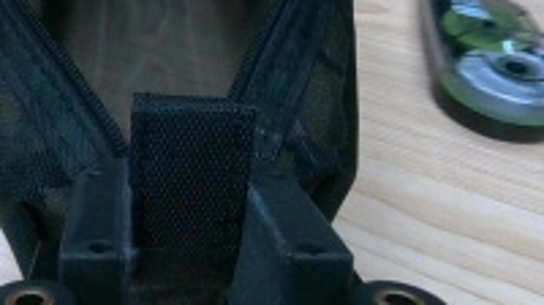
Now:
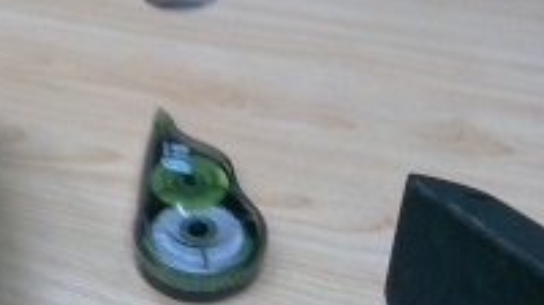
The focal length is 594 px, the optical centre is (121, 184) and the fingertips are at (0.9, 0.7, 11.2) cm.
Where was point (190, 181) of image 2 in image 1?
[491, 26]
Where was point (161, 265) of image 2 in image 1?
[489, 96]
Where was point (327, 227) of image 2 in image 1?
out of view
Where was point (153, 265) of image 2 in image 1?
[478, 97]
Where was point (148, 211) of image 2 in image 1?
[450, 51]
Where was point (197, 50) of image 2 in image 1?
out of view
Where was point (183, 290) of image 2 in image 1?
[513, 124]
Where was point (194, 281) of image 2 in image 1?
[528, 114]
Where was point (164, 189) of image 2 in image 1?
[462, 32]
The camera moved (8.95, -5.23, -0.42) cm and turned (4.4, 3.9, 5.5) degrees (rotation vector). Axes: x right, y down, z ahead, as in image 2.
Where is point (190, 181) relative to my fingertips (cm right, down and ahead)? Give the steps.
Match in image 1: (491, 26)
Lens distortion: small
Without the rotation = (491, 26) rotated by (-4.4, -3.9, -5.5) degrees = (417, 48)
Parallax in x = 417 - 190 = 227 px
Pixels from centre = 417 - 121 = 296 px
Depth = (focal length × move right - pixels from centre × move ahead) / parallax = (594 × 8.95 - 296 × (-0.42)) / 227 = (5316.3 - (-124.32)) / 227 = 5440.62 / 227 = 24.0 cm
Right of the camera = (x - centre x) × depth / focal length = (190 - 121) × 24.0 / 594 = 2.8 cm
Down from the camera = (y - centre y) × depth / focal length = (181 - 184) × 24.0 / 594 = -0.1 cm
Offset = (right, down, depth) - fingertips = (2.8, -0.1, 24.0) - (0.9, 0.7, 11.2) = (1.9, -0.8, 12.8) cm
Would closing now pinch that exact spot? no
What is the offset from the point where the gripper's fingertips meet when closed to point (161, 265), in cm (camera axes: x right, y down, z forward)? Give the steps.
Match in image 1: (489, 96)
Lens distortion: small
Without the rotation = (489, 96) rotated by (-4.4, -3.9, -5.5) degrees = (425, 113)
Parallax in x = 425 - 161 = 264 px
Pixels from centre = 425 - 121 = 304 px
Depth = (focal length × move right - pixels from centre × move ahead) / parallax = (594 × 8.95 - 304 × (-0.42)) / 264 = (5316.3 - (-127.68)) / 264 = 5443.98 / 264 = 20.6 cm
Right of the camera = (x - centre x) × depth / focal length = (161 - 121) × 20.6 / 594 = 1.4 cm
Down from the camera = (y - centre y) × depth / focal length = (265 - 184) × 20.6 / 594 = 2.8 cm
Offset = (right, down, depth) - fingertips = (1.4, 2.8, 20.6) - (0.9, 0.7, 11.2) = (0.5, 2.1, 9.4) cm
Would closing now pinch that exact spot? no
